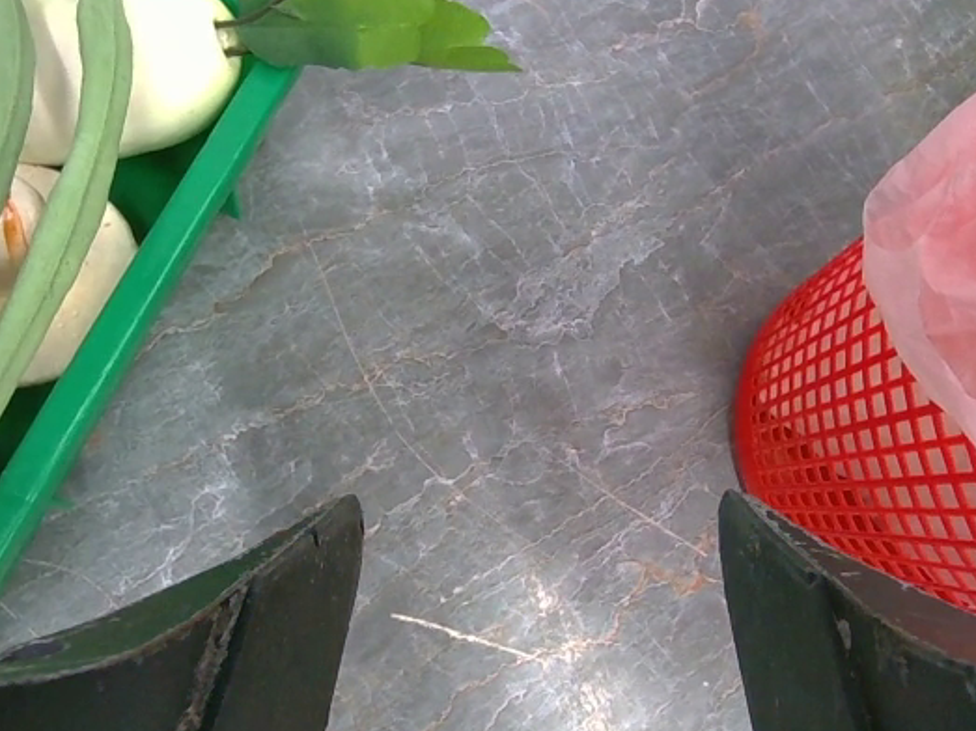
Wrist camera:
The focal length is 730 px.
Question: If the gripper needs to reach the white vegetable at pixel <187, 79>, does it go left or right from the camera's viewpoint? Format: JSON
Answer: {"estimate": "left"}

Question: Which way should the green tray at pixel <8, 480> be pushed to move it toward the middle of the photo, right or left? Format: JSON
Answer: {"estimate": "right"}

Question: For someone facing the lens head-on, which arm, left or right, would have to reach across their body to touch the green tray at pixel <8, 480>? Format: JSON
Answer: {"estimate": "left"}

